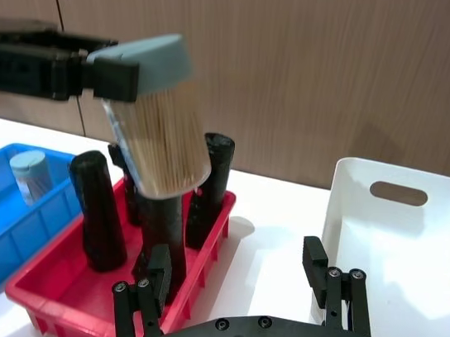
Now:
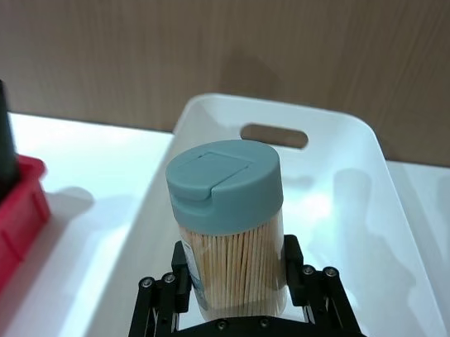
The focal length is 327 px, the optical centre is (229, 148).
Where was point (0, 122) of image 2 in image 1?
[228, 165]
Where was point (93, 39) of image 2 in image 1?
[260, 111]
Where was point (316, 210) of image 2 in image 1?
[434, 258]
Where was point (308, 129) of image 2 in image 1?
[429, 190]
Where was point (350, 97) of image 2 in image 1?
out of view
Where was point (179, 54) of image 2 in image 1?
[321, 125]
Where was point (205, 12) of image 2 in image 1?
[347, 98]
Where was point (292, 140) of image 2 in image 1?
[408, 198]
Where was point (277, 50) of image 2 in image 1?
[401, 127]
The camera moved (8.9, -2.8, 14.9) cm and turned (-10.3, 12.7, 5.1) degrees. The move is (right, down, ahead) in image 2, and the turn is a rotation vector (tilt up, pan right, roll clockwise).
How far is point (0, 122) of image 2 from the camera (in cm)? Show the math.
In image 1: (228, 165)
Lens distortion: small
Without the rotation = (228, 165) rotated by (10.3, -12.7, -5.1) degrees = (153, 109)
Parallax in x = 153 - 0 = 153 px
Pixels from centre = 153 - 229 = -76 px
Depth = (focal length * move right - pixels from centre * move ahead) / parallax = (327 * 8.9 - (-76) * 14.9) / 153 = (2910.3 - (-1132.4)) / 153 = 4042.7 / 153 = 26.4 cm
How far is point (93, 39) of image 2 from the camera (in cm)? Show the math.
In image 1: (260, 111)
Lens distortion: small
Without the rotation = (260, 111) rotated by (10.3, -12.7, -5.1) degrees = (181, 50)
Parallax in x = 181 - 93 = 88 px
Pixels from centre = 181 - 229 = -48 px
Depth = (focal length * move right - pixels from centre * move ahead) / parallax = (327 * 8.9 - (-48) * 14.9) / 88 = (2910.3 - (-715.2)) / 88 = 3625.5 / 88 = 41.2 cm
